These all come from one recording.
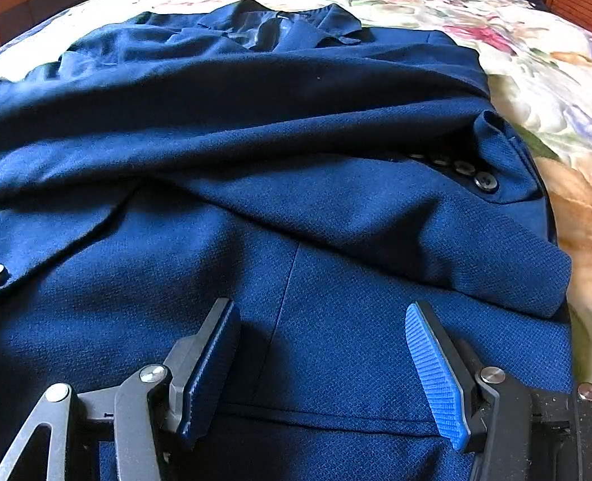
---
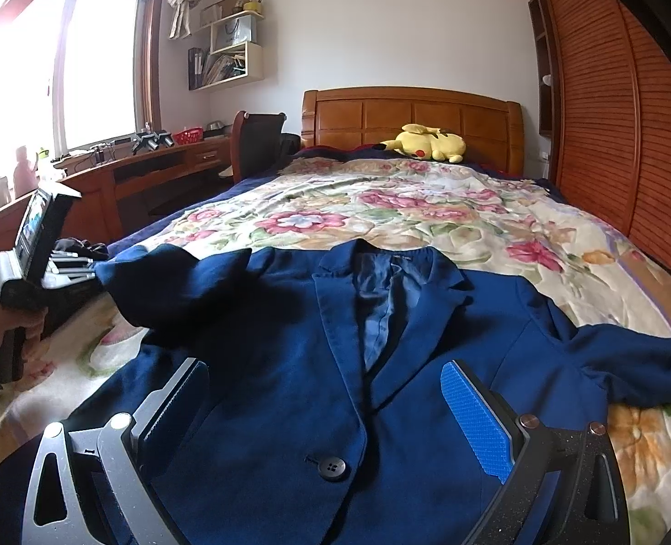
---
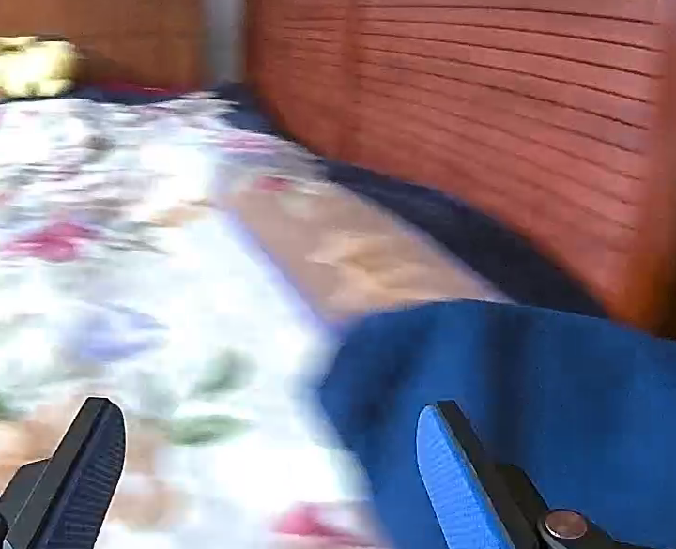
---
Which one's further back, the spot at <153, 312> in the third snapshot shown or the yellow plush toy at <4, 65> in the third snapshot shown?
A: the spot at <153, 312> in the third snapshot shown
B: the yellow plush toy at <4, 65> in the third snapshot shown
B: the yellow plush toy at <4, 65> in the third snapshot shown

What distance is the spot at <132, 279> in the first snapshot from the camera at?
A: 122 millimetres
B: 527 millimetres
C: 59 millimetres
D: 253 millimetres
A: 122 millimetres

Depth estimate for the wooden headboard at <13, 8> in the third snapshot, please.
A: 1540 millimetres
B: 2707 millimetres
A: 1540 millimetres

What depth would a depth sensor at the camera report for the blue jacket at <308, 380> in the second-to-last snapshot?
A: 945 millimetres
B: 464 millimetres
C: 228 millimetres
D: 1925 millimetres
C: 228 millimetres

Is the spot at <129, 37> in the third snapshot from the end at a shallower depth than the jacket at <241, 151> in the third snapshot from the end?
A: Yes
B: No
B: No

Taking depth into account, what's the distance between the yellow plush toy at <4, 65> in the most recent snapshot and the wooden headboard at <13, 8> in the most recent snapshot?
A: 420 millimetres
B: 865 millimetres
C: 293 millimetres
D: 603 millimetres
C: 293 millimetres

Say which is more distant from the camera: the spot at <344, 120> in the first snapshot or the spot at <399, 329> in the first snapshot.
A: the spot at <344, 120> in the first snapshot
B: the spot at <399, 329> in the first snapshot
A: the spot at <344, 120> in the first snapshot

